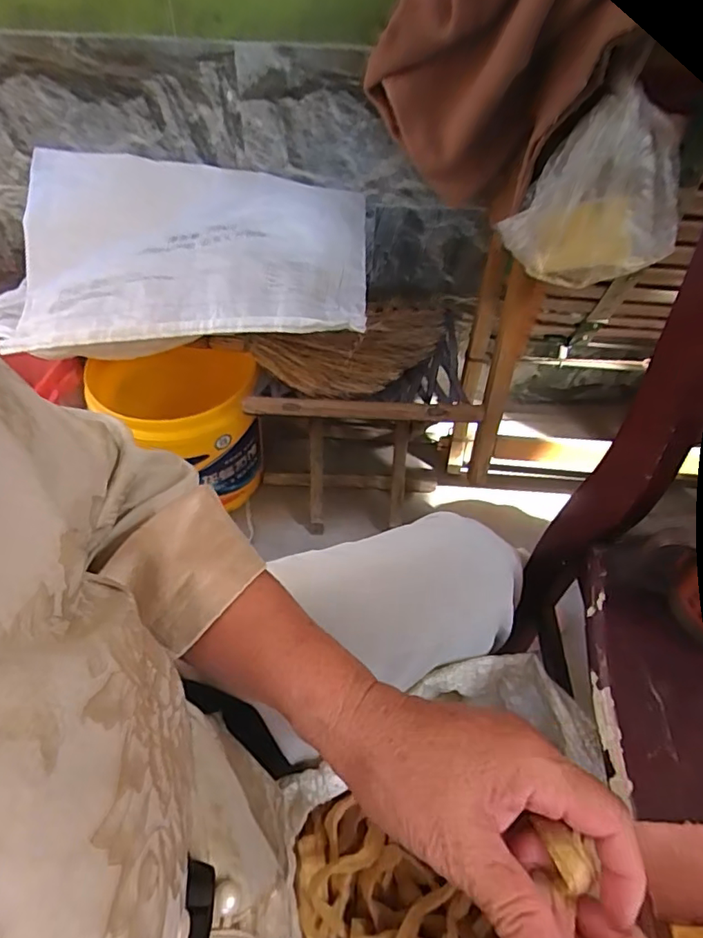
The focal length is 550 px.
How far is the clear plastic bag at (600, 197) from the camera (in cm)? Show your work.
Edges: (671, 116), (535, 280)
Physical span ~ 22.5 cm
Span in the image = sqrt((671 - 535)**2 + (280 - 116)**2) = 213 px
Distance = focal length * physical span / span in the image = 550 * 22.5 / 213 = 58.1 cm
